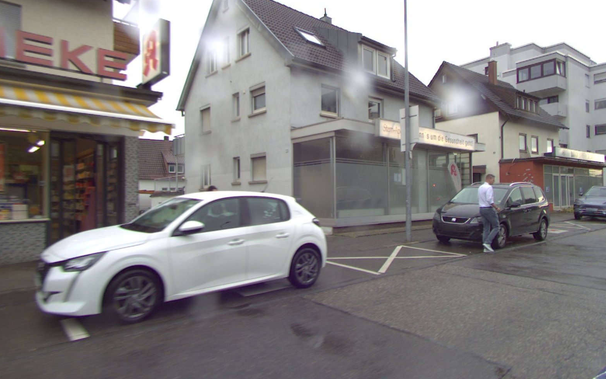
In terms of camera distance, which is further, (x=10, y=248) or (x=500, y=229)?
(x=500, y=229)

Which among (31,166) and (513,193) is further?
(31,166)

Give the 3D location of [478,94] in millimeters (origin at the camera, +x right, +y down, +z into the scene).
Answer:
(11962, -6224, 26466)

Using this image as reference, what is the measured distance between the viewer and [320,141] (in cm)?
1458

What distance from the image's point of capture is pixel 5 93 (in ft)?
19.4

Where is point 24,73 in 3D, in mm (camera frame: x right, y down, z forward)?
(-4809, -1933, 6542)

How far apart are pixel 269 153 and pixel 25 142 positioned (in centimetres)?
844

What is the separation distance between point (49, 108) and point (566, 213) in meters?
25.0

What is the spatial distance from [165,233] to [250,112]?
39.3 ft

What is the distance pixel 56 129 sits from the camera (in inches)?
298

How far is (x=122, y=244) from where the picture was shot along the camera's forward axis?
4247mm

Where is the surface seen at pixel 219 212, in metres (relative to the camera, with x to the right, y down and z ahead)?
(-1.31, 0.34, 6.04)

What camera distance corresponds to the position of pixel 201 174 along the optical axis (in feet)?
63.5

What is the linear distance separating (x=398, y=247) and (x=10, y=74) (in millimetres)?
8718

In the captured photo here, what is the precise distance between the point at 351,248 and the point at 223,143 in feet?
32.9

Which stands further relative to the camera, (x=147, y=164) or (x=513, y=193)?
(x=147, y=164)

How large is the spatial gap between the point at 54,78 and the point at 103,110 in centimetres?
170

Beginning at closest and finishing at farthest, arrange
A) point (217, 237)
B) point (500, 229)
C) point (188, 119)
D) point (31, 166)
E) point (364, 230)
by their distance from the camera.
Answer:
1. point (217, 237)
2. point (500, 229)
3. point (364, 230)
4. point (31, 166)
5. point (188, 119)

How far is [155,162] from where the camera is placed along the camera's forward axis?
142 feet

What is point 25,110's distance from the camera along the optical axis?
531cm

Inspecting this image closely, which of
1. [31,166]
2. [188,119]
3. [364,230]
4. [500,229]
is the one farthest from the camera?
[188,119]

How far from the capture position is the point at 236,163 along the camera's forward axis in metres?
17.0

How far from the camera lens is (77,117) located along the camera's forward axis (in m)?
5.75
